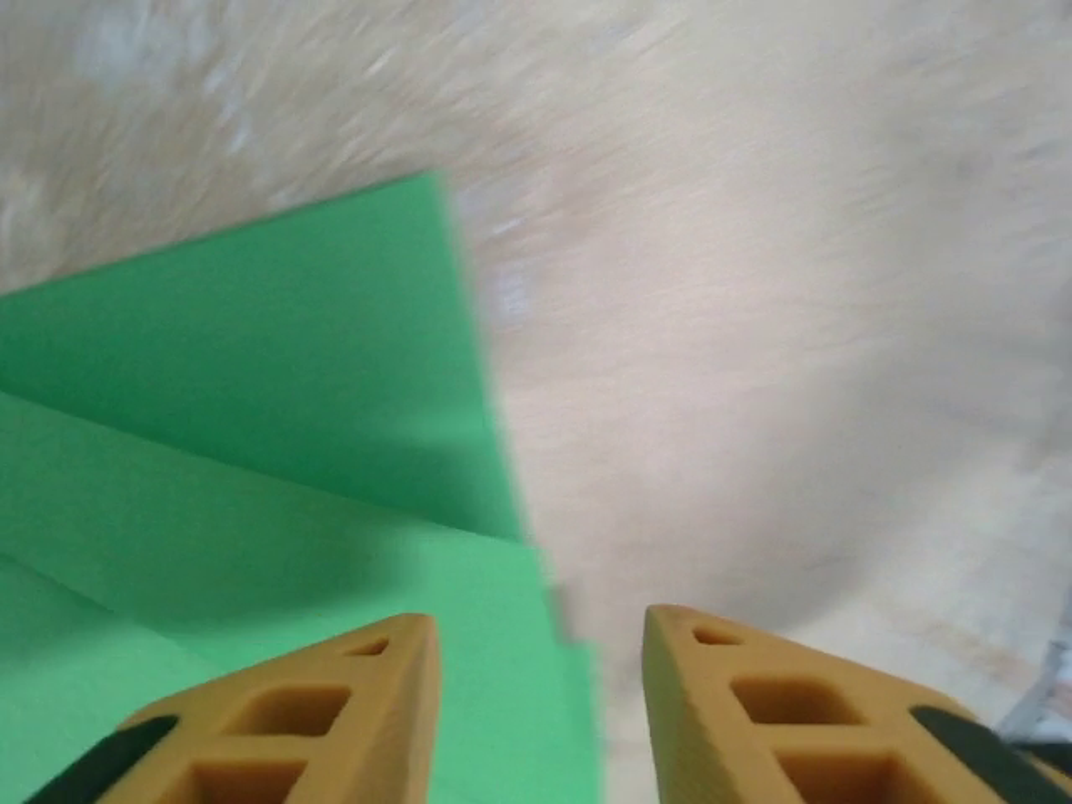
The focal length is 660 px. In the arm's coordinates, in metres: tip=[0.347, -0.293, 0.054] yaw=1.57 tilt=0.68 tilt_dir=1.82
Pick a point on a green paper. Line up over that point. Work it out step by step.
Green paper: pixel (295, 347)
Where the gripper would land: (416, 537)
Offset right in the picture ≈ -0.019 m
Offset up in the picture ≈ 0.039 m
Picture right, in the arm's axes = (cos(yaw), sin(yaw)) = (cos(1.57), sin(1.57)) = (0.001, 1.000)
Picture up, in the arm's axes = (-sin(yaw), cos(yaw)) = (-1.000, 0.001)
Move = offset right * picture right + offset up * picture up = -0.019 * (0.001, 1.000) + 0.039 * (-1.000, 0.001) = (-0.039, -0.019) m
Target = tip + move = (0.347, -0.293) + (-0.039, -0.019) = (0.308, -0.312) m
Length of the move = sqrt((-0.039)^2 + (-0.019)^2) = 0.043 m
Already lined up (within 0.02 m)? 0.043 >= 0.02, so no
